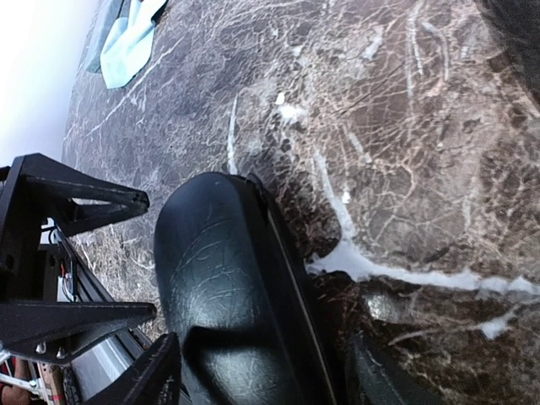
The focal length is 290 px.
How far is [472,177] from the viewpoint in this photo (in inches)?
2.87

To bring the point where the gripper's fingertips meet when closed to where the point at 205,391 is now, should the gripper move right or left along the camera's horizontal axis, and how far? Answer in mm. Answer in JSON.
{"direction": "left", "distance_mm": 23}

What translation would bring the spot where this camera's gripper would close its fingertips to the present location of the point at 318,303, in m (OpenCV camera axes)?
(0.021, -0.013, 0.012)

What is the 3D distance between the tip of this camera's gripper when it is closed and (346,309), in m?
0.03

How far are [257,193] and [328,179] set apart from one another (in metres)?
0.03

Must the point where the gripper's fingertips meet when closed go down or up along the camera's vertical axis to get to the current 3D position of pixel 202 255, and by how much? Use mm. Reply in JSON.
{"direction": "up", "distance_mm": 32}

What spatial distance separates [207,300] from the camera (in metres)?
0.10

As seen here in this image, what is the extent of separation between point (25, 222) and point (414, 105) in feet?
0.65

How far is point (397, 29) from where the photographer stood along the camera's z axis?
88 mm

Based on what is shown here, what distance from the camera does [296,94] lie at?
120mm

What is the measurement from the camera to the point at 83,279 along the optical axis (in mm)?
359

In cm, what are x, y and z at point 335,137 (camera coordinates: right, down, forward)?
(2.8, -2.5, 10.7)

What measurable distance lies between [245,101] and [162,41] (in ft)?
0.47

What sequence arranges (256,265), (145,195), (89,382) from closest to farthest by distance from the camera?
(256,265) → (145,195) → (89,382)

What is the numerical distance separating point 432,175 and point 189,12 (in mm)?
213

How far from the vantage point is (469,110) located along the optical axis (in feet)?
0.24

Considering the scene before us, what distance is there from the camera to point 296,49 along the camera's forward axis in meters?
0.12

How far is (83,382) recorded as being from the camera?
43.1 centimetres

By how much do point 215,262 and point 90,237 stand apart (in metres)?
0.30

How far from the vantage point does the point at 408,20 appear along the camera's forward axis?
3.34 inches

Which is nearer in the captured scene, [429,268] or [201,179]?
[429,268]

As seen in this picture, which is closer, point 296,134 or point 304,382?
point 304,382

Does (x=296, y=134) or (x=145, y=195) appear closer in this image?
(x=296, y=134)

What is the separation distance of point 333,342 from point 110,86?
12.69 inches

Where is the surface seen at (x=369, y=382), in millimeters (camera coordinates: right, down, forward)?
(33, 56, 74)

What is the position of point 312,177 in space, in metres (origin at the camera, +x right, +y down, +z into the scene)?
(0.020, -0.010, 0.113)

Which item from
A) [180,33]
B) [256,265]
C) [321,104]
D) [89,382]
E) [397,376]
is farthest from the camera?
[89,382]
